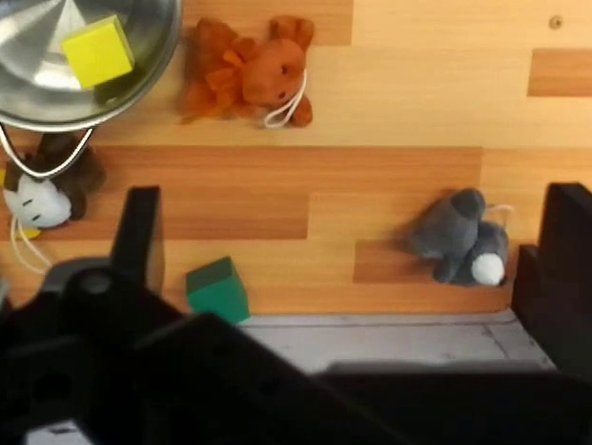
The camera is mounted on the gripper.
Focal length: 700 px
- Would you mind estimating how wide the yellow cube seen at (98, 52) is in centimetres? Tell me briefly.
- Width-wise, the yellow cube seen at (98, 52) comes in at 3.4 centimetres.
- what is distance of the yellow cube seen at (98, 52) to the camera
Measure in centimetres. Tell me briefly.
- The yellow cube seen at (98, 52) has a depth from the camera of 38.2 centimetres.
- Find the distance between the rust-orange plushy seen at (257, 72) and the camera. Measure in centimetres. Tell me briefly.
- Along the camera's viewing axis, the rust-orange plushy seen at (257, 72) is 39.3 centimetres out.
